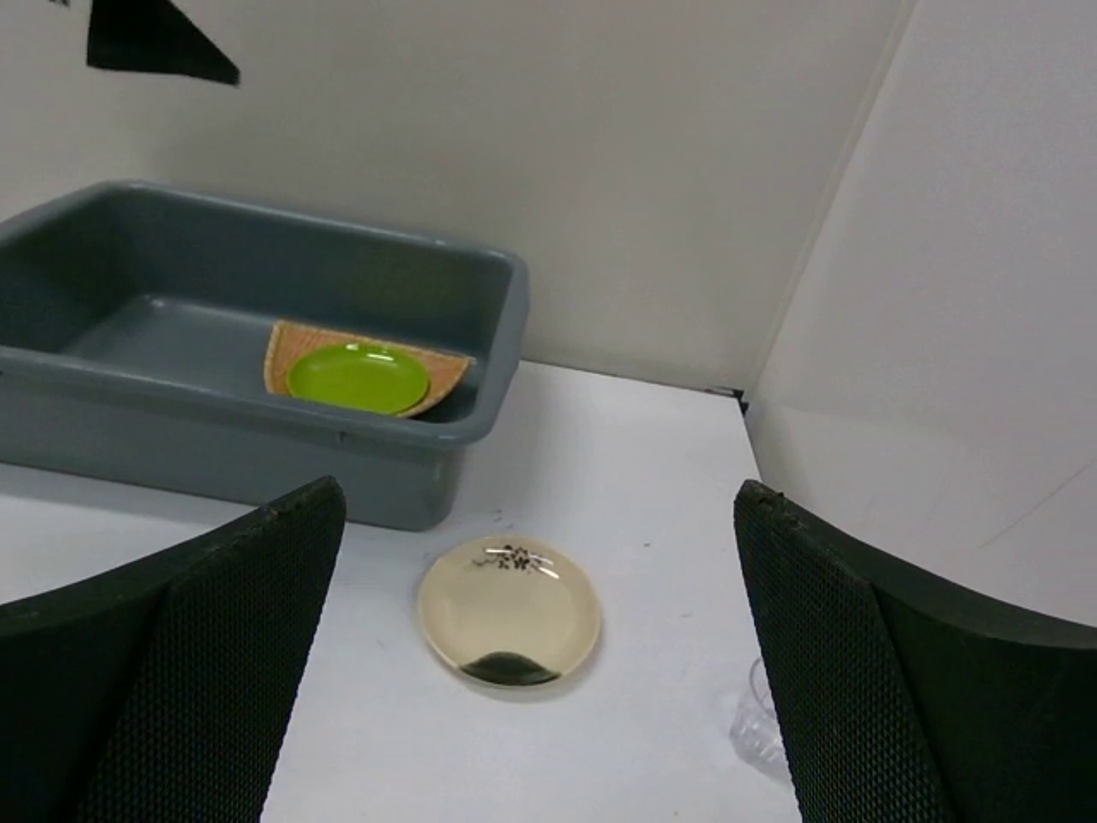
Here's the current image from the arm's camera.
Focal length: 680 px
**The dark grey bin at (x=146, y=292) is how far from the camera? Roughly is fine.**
83 centimeters

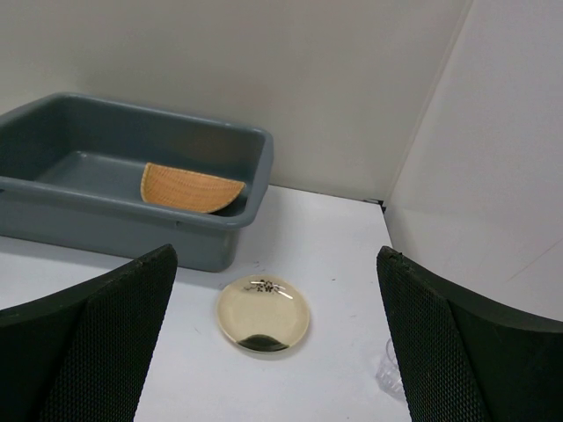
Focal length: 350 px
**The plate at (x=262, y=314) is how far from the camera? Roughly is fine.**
56 centimeters

